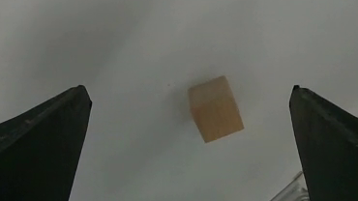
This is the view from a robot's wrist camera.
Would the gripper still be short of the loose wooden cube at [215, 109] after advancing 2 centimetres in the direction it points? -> Yes.
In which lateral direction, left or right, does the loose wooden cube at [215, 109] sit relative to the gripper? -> Right.
